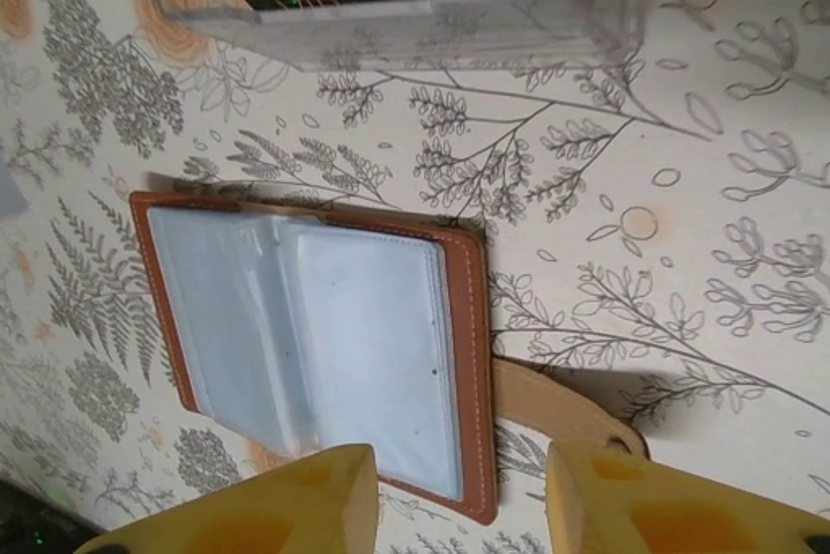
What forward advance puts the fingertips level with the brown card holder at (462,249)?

9.3 centimetres.

